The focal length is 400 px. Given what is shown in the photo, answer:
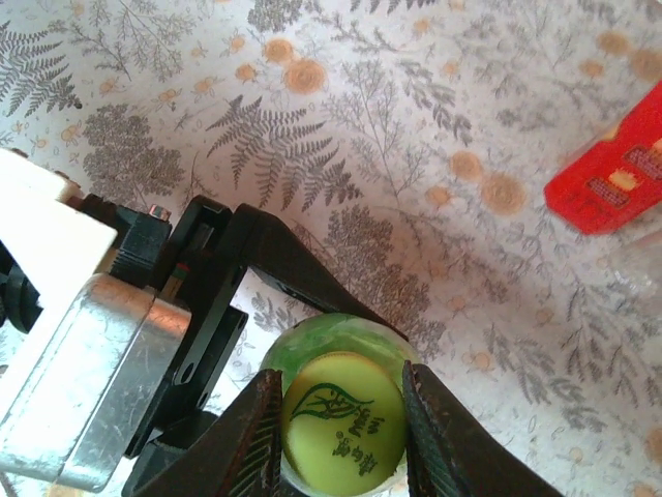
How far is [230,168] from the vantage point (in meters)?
0.361

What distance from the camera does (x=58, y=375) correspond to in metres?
0.078

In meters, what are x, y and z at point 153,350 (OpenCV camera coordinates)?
(-0.038, 0.021, 0.084)

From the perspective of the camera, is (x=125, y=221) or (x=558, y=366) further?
(x=558, y=366)

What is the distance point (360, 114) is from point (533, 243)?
190mm

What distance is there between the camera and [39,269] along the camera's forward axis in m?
0.086

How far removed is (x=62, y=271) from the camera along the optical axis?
0.087m

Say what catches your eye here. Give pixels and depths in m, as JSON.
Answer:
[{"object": "red bottle", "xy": [610, 171], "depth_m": 0.266}, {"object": "yellow-green cap", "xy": [341, 425], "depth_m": 0.086}]

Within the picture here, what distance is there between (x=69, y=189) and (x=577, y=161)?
31.4 cm

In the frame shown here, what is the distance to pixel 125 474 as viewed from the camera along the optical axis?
11.35 inches

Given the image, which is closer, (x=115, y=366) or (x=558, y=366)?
(x=115, y=366)

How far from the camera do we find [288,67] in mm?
391

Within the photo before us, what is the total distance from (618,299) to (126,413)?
1.171 feet

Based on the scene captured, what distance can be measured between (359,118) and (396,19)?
0.124 meters

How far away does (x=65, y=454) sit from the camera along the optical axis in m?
0.077

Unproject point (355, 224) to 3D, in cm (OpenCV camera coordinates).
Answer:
(1.9, -2.4, 34.2)

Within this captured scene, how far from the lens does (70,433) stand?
7.8 cm

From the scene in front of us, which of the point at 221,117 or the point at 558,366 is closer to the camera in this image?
the point at 558,366
